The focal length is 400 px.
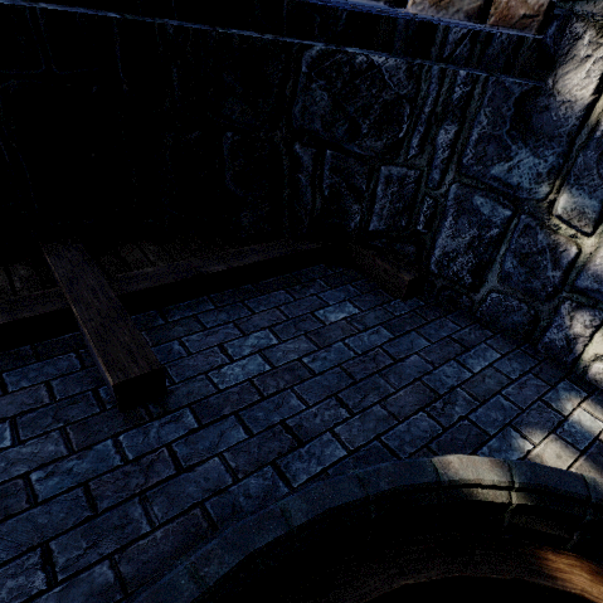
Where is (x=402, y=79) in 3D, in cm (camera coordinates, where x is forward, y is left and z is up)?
(279, -68, 146)

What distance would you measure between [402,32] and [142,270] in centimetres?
249

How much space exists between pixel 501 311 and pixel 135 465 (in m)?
2.66

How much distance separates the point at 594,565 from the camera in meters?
1.64

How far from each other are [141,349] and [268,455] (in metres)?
0.85

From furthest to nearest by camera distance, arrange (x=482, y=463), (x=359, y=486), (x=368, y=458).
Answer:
(x=368, y=458)
(x=482, y=463)
(x=359, y=486)

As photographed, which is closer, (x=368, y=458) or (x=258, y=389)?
(x=368, y=458)

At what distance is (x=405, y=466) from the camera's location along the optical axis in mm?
1653

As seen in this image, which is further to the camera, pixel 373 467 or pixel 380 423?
pixel 380 423

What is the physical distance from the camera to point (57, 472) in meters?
1.82

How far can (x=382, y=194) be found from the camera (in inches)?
126

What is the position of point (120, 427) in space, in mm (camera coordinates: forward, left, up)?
(2048, 903, -645)

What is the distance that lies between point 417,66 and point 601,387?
2.47 metres

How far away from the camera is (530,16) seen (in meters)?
1.97

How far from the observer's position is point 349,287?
335cm

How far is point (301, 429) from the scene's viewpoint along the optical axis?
2.11 meters

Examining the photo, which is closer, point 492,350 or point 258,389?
point 258,389

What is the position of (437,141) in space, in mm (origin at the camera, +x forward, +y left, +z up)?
(2840, -953, 1091)

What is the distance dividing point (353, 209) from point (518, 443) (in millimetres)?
2105

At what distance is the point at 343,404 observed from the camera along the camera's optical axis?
2274 mm

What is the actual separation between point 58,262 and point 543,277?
10.6ft

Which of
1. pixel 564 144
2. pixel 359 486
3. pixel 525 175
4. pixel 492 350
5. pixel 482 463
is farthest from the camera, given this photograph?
pixel 492 350

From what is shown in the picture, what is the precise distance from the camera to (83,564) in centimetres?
151
